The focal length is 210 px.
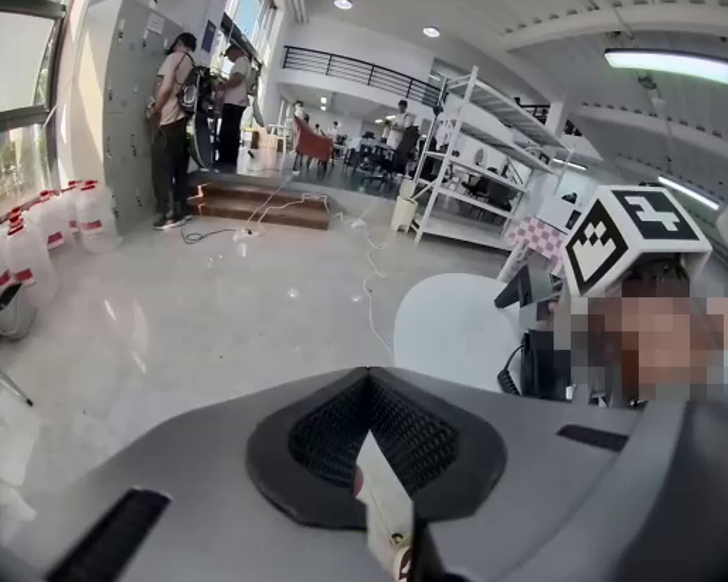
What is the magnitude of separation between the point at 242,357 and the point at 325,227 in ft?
4.99

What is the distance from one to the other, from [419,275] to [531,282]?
1.57 meters

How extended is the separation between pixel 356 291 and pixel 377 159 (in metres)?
2.73

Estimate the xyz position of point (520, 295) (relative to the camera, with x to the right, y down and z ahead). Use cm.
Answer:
(23.8, 1.1, 28.4)

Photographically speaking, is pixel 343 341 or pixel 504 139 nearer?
pixel 343 341

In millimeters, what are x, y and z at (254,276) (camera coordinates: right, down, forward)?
(-703, -81, 1282)

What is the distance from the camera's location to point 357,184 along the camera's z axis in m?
2.99

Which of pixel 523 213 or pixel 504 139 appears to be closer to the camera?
pixel 504 139

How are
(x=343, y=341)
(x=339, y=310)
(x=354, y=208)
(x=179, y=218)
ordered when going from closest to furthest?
(x=343, y=341) < (x=339, y=310) < (x=179, y=218) < (x=354, y=208)

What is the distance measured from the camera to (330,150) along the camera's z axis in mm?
3017

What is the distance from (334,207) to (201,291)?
1.86 m

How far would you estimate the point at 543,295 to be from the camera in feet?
0.81

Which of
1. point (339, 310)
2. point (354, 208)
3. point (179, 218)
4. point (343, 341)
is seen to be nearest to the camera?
point (343, 341)

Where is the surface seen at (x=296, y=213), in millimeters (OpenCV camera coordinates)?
(-676, -769, 1983)

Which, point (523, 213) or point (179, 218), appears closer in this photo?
point (179, 218)

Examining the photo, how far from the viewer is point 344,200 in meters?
2.49

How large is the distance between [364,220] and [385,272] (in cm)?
117.0

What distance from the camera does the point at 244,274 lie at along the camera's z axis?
127.4 cm

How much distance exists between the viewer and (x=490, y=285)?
43.0cm

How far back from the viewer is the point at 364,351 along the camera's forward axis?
106.2 cm

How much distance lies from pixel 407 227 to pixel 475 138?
1545mm

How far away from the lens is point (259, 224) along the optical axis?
1.84 metres

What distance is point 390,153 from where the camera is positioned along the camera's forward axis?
322.1 cm
